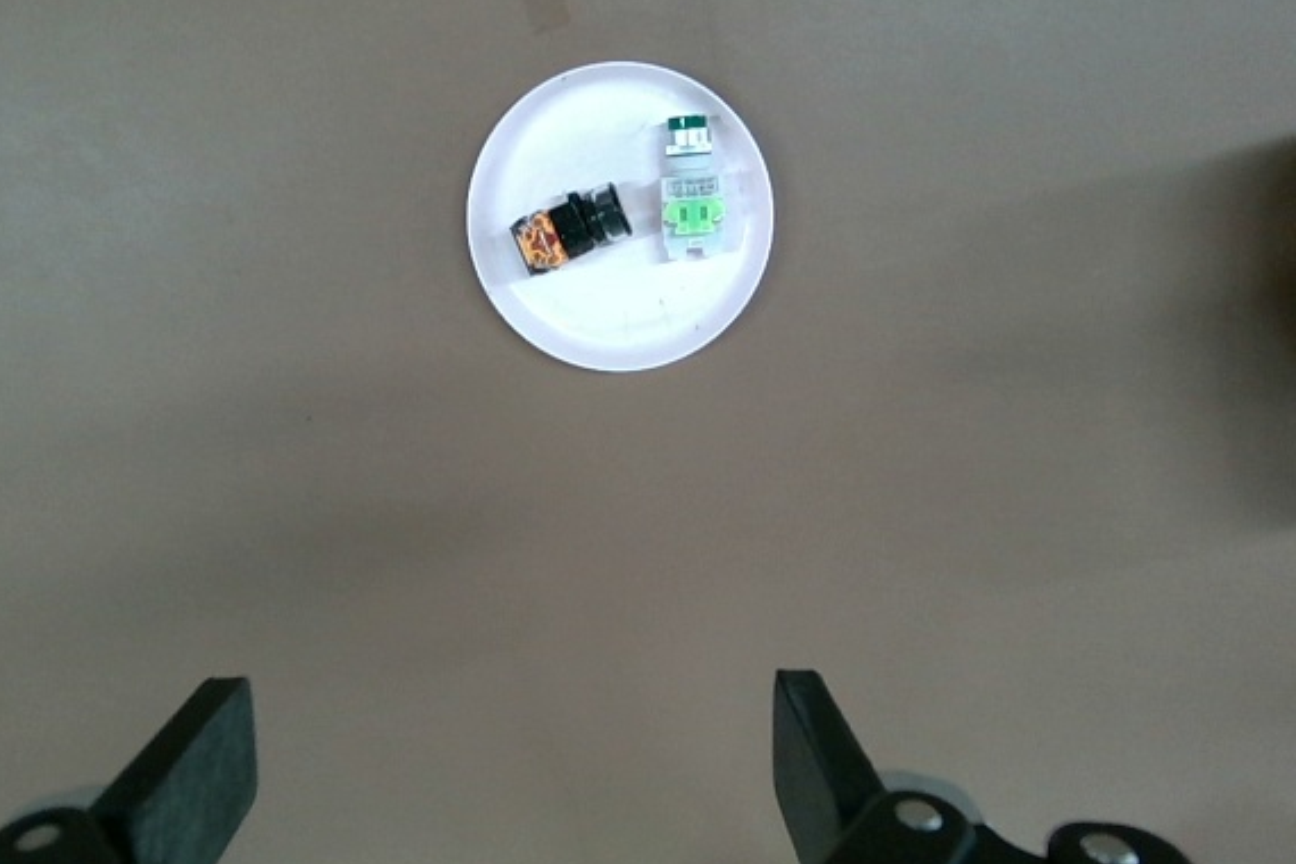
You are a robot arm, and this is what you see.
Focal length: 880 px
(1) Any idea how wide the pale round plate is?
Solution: 0.186 m.
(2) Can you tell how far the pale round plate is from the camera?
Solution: 0.559 m.
